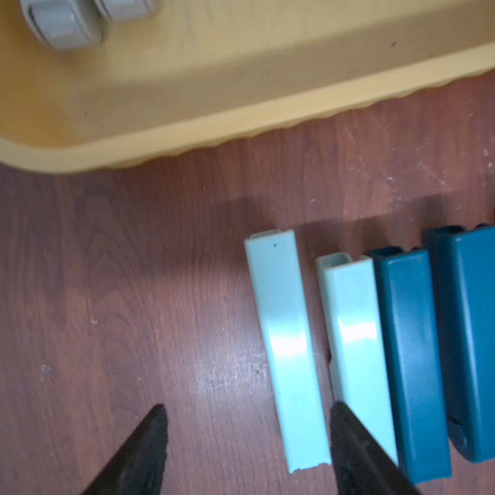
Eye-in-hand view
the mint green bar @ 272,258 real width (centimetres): 2.6
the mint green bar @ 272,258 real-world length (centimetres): 13.6
